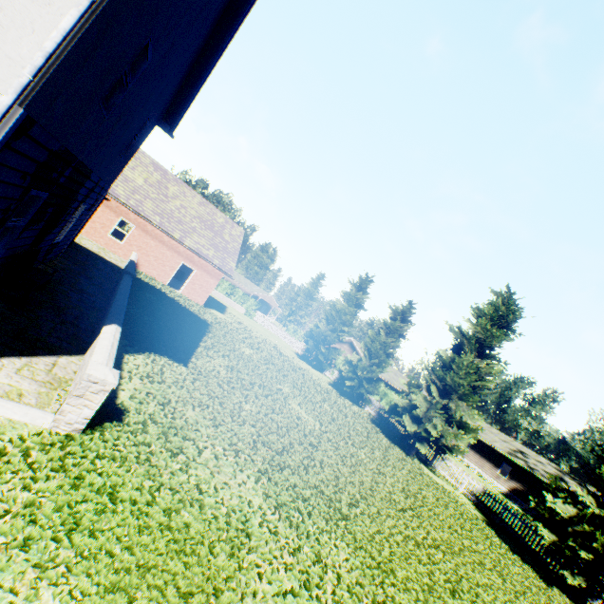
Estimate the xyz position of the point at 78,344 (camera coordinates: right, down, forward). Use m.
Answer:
(-5.13, 0.97, 6.98)

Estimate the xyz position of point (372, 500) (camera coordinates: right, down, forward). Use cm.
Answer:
(219, 612, 941)

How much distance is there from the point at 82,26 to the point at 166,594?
6544 millimetres

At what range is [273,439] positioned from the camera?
901 centimetres

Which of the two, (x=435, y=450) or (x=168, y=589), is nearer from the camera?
(x=168, y=589)

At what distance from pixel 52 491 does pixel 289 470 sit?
17.6 feet

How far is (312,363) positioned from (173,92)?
27.3 meters

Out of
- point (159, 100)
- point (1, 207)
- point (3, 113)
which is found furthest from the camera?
point (159, 100)

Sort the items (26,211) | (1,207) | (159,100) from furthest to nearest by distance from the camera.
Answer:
(159,100), (26,211), (1,207)

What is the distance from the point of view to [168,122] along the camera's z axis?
1260cm

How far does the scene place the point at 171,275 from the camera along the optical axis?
2325cm

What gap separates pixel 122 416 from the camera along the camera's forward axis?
5609 millimetres

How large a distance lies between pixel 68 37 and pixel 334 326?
31.3 m

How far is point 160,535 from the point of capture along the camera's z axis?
3906mm

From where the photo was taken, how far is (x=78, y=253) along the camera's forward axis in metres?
14.9

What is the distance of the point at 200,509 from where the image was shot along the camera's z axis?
4.76 metres

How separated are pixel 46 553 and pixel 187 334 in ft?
36.3

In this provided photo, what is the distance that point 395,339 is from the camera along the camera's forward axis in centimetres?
2720

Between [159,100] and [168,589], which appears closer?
[168,589]

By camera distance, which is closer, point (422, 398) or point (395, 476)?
point (395, 476)

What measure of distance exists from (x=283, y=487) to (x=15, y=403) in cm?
522

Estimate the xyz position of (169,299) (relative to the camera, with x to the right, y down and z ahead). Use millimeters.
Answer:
(-8027, -144, 18423)

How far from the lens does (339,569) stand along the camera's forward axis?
5.58m
